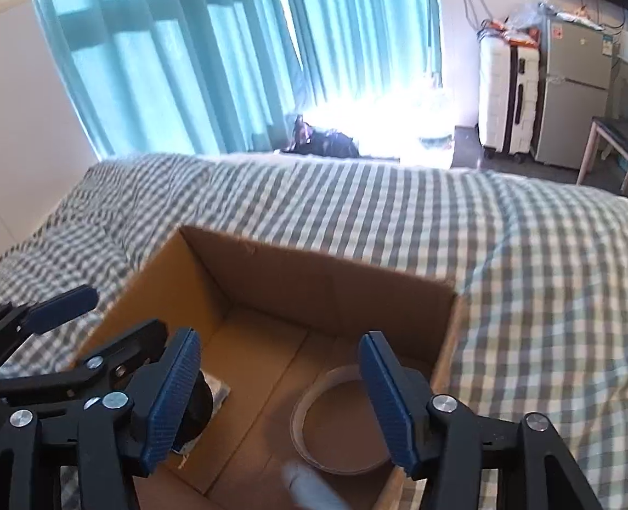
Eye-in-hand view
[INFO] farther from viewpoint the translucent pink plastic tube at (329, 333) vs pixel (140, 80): Can't see any translucent pink plastic tube
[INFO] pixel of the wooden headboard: Not found
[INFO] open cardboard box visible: Yes
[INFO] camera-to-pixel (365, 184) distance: 409 millimeters
